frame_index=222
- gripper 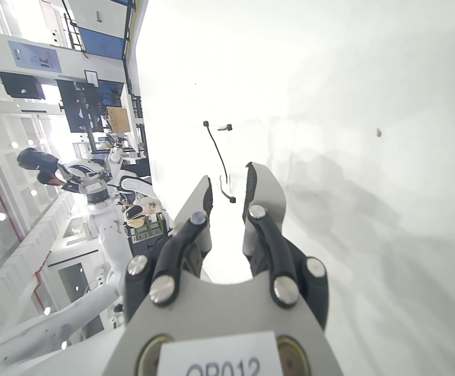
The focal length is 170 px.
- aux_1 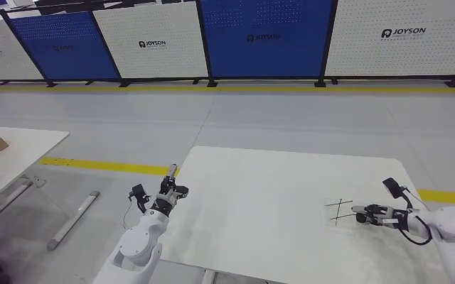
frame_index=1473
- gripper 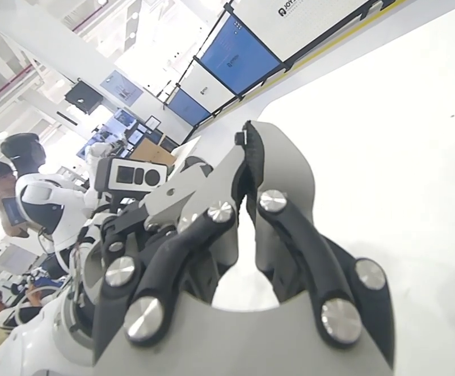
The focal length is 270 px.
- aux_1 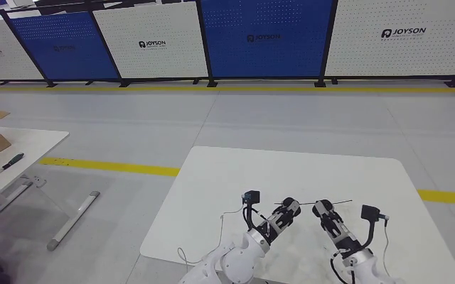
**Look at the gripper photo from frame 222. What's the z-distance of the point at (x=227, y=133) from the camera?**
Approximately 20 centimetres.

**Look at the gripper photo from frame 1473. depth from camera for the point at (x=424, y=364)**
It's 17 centimetres away.

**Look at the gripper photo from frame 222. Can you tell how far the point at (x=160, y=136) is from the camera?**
Estimated at 49 centimetres.

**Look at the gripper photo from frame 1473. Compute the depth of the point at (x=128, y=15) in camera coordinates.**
Its depth is about 543 centimetres.

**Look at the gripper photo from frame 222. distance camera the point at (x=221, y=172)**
Depth: 23 centimetres.

